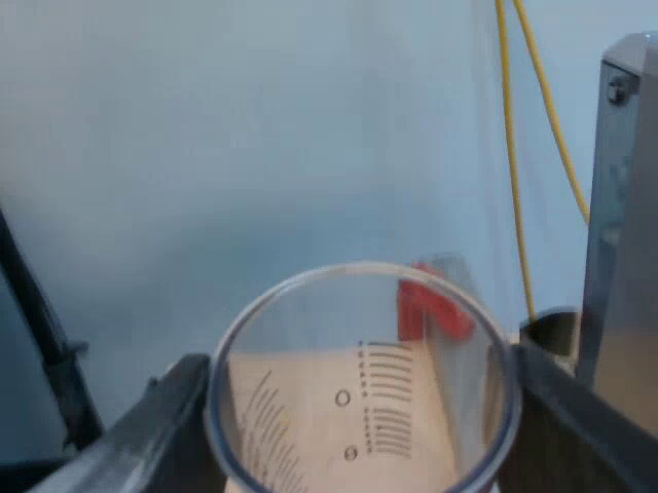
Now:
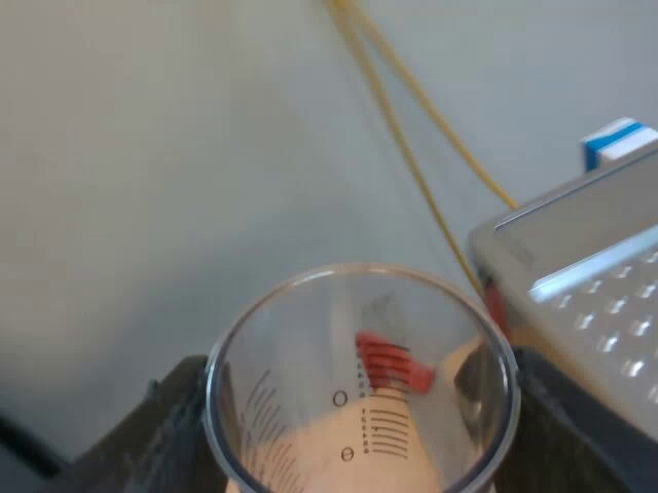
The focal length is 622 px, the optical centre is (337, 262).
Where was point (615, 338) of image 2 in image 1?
out of view
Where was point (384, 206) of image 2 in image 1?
[464, 217]
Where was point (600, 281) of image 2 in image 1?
out of view
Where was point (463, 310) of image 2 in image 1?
moved
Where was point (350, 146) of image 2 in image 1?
[454, 140]
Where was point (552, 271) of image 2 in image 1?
out of view
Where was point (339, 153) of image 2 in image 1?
[441, 144]
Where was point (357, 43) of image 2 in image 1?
[500, 36]
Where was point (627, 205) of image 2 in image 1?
out of view
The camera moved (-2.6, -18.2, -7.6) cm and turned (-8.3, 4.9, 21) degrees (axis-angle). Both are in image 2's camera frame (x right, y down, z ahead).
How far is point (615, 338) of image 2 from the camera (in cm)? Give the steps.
In image 1: out of view, so can't triangulate
Estimated depth ≈ 29.9 cm
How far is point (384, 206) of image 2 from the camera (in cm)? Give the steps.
In image 1: (464, 217)
Lens distortion: small
With the camera's turn undone = (464, 217) rotated by (8.3, -4.9, -21) degrees = (372, 94)
Shift in y = 94 - 206 = -112 px
Pixels from centre = 94 - 262 = -168 px
Depth = (focal length × move down - pixels from centre × move ahead) / shift = (622 × (-18.2) - (-168) × (-7.6)) / (-112) = (-11320.4 - 1276.8) / (-112) = -12597.2 / (-112) = 112.5 cm
